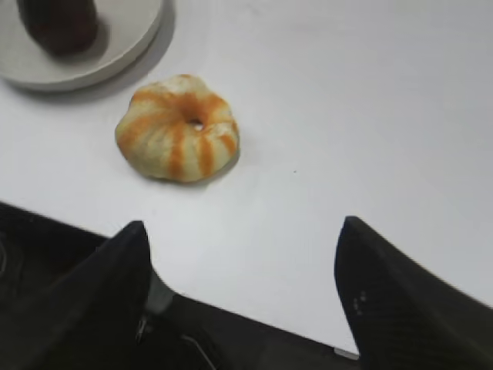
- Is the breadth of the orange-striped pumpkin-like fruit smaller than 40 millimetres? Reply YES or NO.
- NO
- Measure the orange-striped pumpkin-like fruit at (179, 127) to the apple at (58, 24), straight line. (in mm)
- Approximately 160 millimetres
